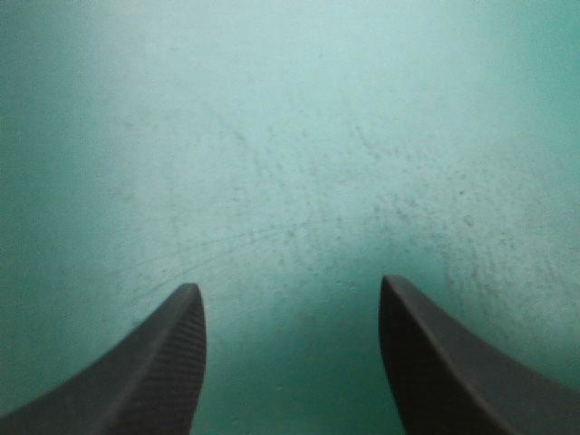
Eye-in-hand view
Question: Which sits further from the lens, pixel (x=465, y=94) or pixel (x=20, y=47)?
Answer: pixel (x=465, y=94)

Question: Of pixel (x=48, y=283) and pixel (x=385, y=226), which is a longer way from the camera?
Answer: pixel (x=385, y=226)

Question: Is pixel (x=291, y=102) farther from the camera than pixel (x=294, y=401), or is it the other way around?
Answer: pixel (x=291, y=102)

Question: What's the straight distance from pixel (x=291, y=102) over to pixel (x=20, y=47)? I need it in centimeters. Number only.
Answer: 20.0

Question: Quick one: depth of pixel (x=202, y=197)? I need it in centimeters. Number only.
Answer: 31.4

